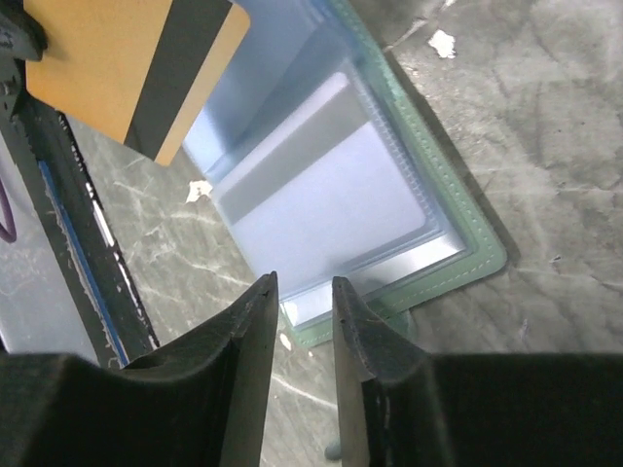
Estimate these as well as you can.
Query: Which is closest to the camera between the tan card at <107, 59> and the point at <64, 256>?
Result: the tan card at <107, 59>
